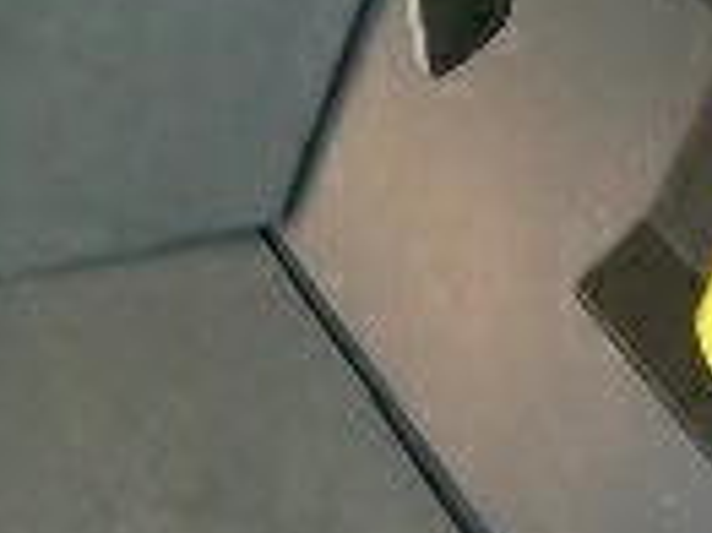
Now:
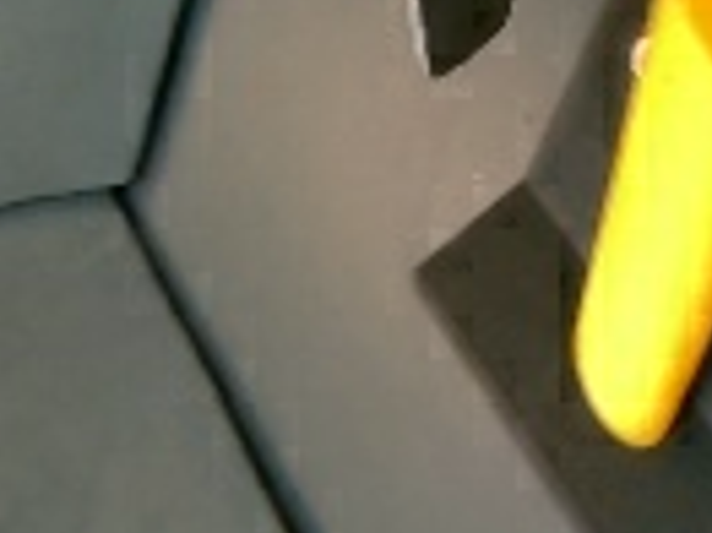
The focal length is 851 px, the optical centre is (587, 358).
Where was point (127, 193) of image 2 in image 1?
[273, 231]
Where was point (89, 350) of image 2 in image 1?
[256, 357]
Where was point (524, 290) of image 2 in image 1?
[655, 294]
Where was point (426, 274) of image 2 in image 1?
[586, 285]
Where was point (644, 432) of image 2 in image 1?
out of view
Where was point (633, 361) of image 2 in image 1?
out of view
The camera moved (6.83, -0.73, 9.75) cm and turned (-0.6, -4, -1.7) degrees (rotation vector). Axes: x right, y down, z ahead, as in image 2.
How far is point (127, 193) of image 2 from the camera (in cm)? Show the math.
Match in image 1: (273, 231)
Lens distortion: small, but non-square pixels can throw off triangulation
Depth ≈ 38.5 cm
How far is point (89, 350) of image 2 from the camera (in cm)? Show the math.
Match in image 1: (256, 357)
Lens distortion: small
Without the rotation = (256, 357) rotated by (0.6, 4, 1.7) degrees = (323, 340)
Shift in x = 323 - 89 = 234 px
Pixels from centre = 323 - 587 = -264 px
Depth = (focal length × move right - pixels from centre × move ahead) / shift = (851 × 6.83 - (-264) × 9.75) / 234 = (5812.33 - (-2574)) / 234 = 8386.33 / 234 = 35.8 cm
